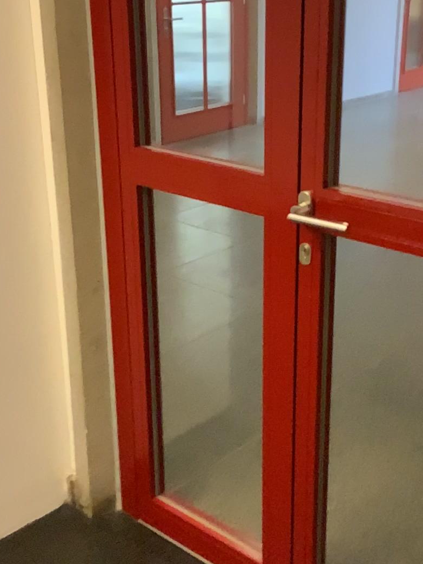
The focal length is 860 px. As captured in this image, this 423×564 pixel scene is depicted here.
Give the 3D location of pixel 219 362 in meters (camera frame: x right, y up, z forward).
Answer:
(0.03, -0.30, 3.19)

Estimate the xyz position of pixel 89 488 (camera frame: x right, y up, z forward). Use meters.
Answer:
(-0.35, -0.59, 2.50)

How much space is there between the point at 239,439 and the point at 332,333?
0.96 metres

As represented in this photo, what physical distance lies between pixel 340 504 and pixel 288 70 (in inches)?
56.1

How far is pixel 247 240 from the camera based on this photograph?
289 cm

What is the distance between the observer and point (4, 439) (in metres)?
2.35

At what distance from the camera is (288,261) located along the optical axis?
177 cm

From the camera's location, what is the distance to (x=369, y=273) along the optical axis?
4.29 metres

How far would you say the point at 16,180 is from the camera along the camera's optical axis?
2.18 m

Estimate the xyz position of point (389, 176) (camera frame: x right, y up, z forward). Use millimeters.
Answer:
(971, 578, 4629)

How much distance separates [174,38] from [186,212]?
54 cm

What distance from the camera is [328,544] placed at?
236 centimetres

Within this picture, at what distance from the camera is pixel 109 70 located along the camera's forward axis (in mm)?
2006

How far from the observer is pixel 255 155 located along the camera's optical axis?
1807 millimetres

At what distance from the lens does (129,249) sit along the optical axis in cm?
214

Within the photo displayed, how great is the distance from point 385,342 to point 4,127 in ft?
6.64
